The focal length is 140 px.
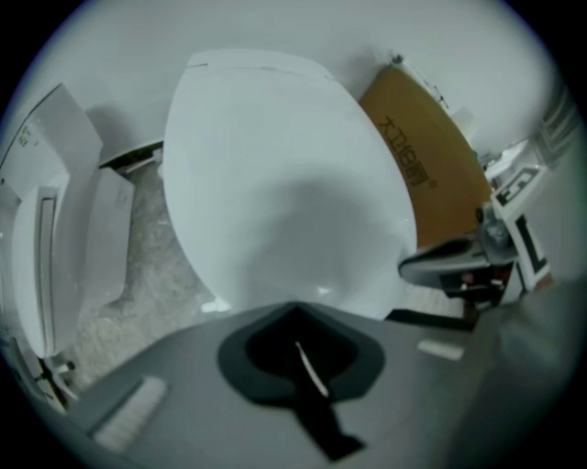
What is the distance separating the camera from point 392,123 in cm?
41.9

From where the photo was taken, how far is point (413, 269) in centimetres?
12.7

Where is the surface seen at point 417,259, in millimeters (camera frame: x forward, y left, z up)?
(136, -152, -30)

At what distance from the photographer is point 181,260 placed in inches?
18.60

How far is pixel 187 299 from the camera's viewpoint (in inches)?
17.49

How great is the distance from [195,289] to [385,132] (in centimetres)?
104.5

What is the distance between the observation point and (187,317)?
424mm

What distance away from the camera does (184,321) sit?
416 mm

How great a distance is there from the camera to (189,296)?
0.45 metres

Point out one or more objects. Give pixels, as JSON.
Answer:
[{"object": "lid", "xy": [285, 184]}]

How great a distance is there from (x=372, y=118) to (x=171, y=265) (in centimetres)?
111.6

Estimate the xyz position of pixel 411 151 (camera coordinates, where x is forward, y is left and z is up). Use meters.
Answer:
(0.393, -0.453, 0.327)

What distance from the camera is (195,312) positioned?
442mm
